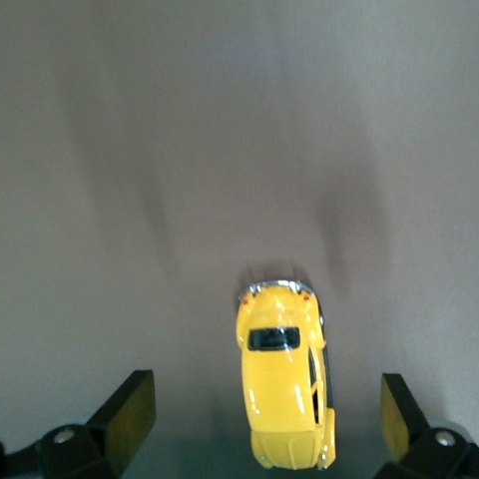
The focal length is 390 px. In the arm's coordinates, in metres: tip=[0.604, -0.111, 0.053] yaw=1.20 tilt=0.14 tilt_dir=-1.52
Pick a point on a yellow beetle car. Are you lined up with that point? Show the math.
Yellow beetle car: pixel (281, 385)
Spot straight below the gripper: (279, 359)
Offset right in the image ≈ 0.002 m
Offset up in the image ≈ -0.012 m
Image right, in the arm's axes = (cos(yaw), sin(yaw)) = (cos(1.20), sin(1.20)) = (0.362, 0.932)
Image up, in the arm's axes = (-sin(yaw), cos(yaw)) = (-0.932, 0.362)
Move = offset right · image right + offset up · image up = 0.002 · (0.362, 0.932) + (-0.012) · (-0.932, 0.362) = (0.012, -0.002) m
Goal = tip + move = (0.604, -0.111) + (0.012, -0.002) = (0.616, -0.113) m
Distance to move = √(0.012² + (-0.002)²) = 0.012 m
Lined up (within 0.02 m)? 0.012 < 0.02, so yes
